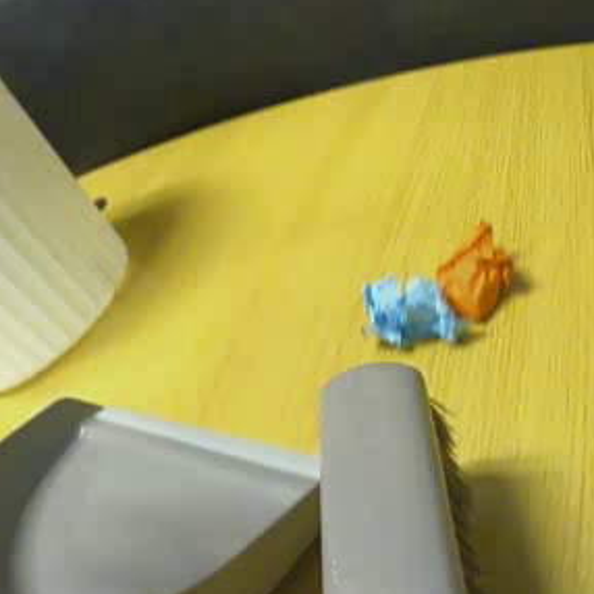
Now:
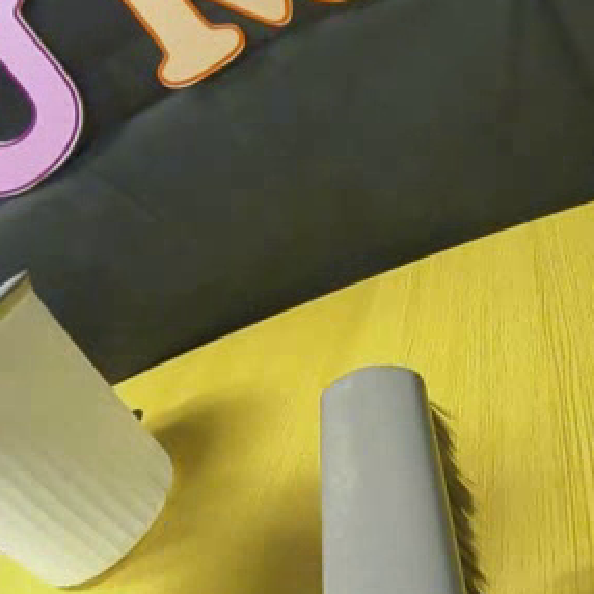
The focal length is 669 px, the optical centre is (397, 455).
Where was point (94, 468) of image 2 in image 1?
[39, 263]
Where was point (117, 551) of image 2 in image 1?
[51, 353]
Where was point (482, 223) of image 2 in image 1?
[521, 45]
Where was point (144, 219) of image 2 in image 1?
[136, 6]
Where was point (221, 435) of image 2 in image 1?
[187, 226]
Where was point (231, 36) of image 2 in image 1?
out of view
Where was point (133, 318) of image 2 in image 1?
[108, 105]
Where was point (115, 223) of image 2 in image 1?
[103, 10]
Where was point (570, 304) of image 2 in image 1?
out of view
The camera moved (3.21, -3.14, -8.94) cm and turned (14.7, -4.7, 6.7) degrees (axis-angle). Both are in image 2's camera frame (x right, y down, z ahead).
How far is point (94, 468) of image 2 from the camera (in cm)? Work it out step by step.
In image 1: (39, 263)
Lens distortion: too large to triangulate
Depth by eye ~ 55.9 cm
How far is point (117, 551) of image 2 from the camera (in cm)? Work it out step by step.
In image 1: (51, 353)
Lens distortion: too large to triangulate
Depth by eye ~ 57.7 cm
